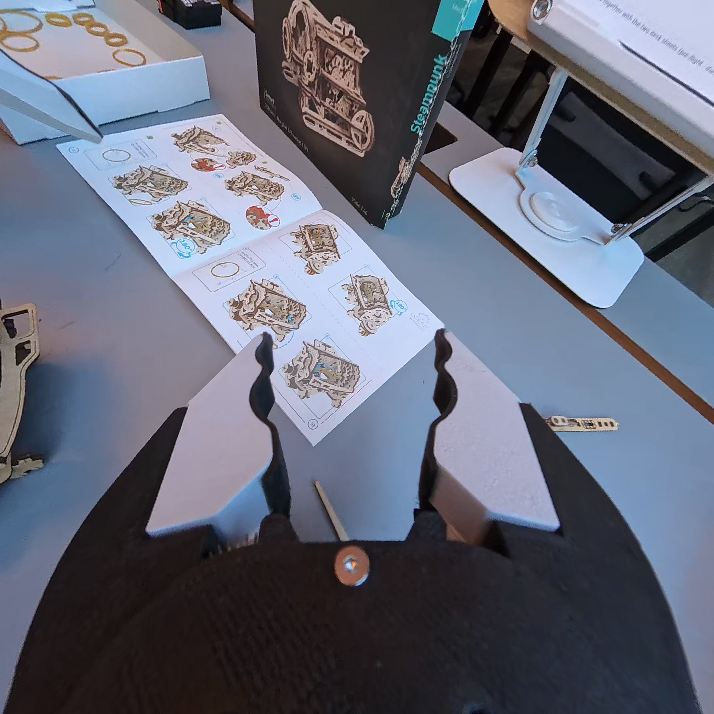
**Question:** Depth estimate for the wooden model @ (15, 370), please.
A) 6.1 cm B) 2.9 cm C) 12.9 cm
**Answer:** C) 12.9 cm

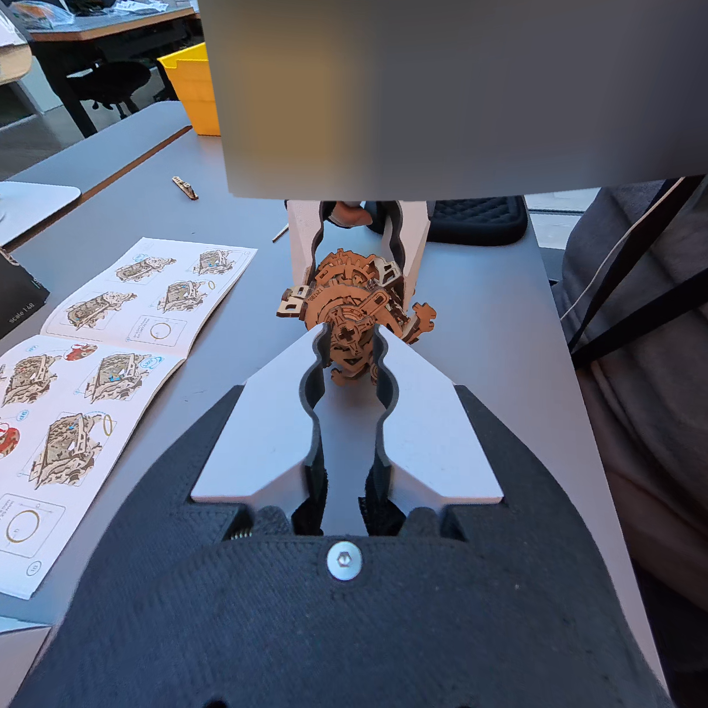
**Question:** Depth estimate for the wooden gear model @ (352, 306), please.
A) 8.5 cm B) 15.0 cm
**Answer:** B) 15.0 cm

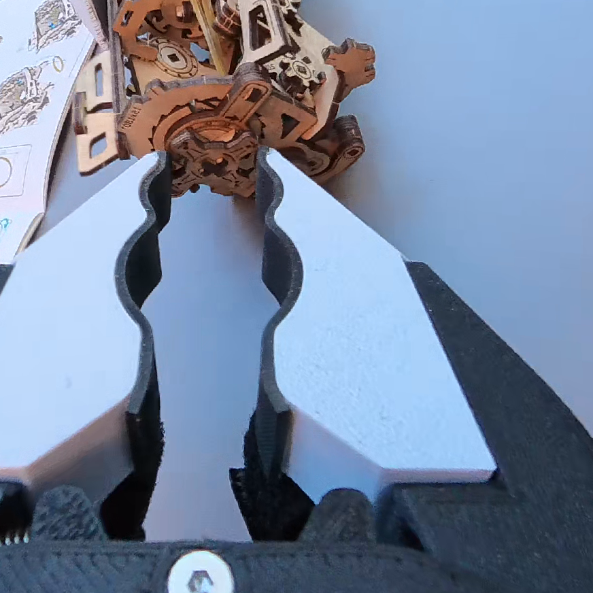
**Question:** Depth estimate for the grey counter @ (589, 117), please.
A) 7.9 cm B) 3.8 cm C) 35.1 cm D) 16.7 cm
**Answer:** D) 16.7 cm

